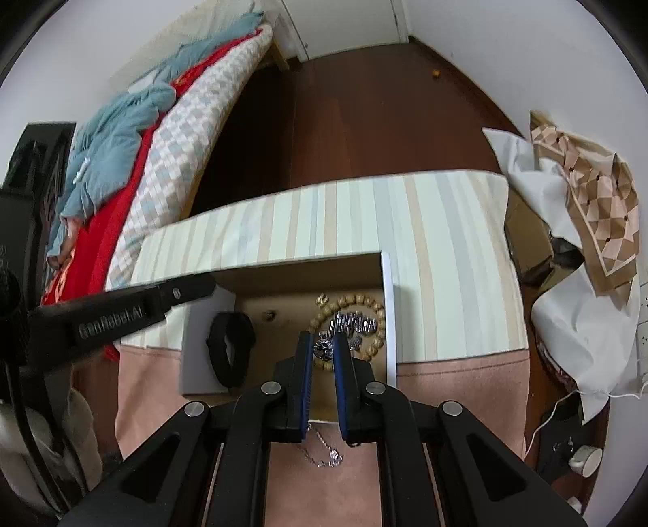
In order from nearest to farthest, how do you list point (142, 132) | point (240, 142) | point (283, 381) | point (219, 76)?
point (283, 381), point (142, 132), point (219, 76), point (240, 142)

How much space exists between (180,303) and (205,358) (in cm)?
10.1

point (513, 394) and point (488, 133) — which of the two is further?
point (488, 133)

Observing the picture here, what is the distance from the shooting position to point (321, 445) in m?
0.20

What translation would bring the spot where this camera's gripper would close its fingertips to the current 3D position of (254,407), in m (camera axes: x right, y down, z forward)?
(-0.021, 0.003, -0.064)

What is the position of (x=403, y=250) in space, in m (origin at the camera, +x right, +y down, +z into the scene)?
(0.083, -0.025, 0.245)

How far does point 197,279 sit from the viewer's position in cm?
15.8

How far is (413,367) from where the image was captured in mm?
203

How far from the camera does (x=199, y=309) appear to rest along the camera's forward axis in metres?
0.22

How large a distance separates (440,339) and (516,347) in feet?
0.27

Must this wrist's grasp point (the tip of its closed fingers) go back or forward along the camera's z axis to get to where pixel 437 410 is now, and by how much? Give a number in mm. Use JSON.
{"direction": "back", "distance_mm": 64}

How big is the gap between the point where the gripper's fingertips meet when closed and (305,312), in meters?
0.12

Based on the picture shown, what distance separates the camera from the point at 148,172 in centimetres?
46.5

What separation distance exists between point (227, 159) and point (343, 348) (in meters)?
1.35

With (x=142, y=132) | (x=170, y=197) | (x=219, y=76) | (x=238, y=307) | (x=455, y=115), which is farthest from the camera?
(x=455, y=115)

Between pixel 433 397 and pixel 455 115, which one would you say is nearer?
pixel 433 397

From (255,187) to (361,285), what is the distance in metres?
0.93

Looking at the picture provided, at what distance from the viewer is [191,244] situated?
0.34m

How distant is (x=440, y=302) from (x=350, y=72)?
5.522 ft

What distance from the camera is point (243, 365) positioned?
9.30 inches

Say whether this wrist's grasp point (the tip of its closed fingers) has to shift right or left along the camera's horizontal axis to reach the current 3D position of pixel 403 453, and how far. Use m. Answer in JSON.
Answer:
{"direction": "right", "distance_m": 0.019}

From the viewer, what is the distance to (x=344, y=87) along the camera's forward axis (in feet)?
3.79

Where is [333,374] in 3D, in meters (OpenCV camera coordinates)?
(0.010, 0.092, 0.220)

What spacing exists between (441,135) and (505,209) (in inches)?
31.44

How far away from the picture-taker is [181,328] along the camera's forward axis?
0.946 feet

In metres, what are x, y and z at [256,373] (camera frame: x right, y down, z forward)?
(-0.069, 0.103, 0.242)
